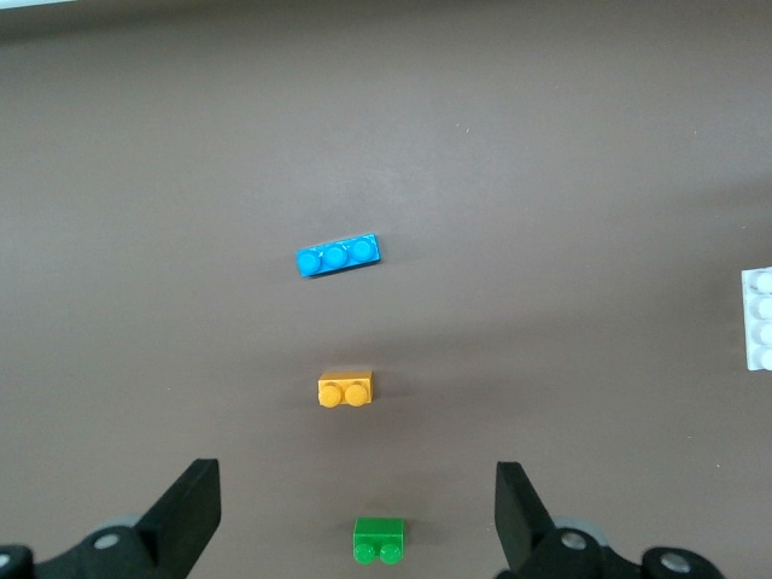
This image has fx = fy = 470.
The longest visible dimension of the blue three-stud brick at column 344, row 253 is 9.6 centimeters.
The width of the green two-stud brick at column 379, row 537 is 6.2 centimeters.
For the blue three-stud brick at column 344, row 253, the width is 3.4 centimeters.
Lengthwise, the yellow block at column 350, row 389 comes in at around 6.3 centimeters.
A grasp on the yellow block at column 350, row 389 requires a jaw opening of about 3.8 centimeters.
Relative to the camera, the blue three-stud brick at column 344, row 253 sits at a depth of 53.7 centimeters.
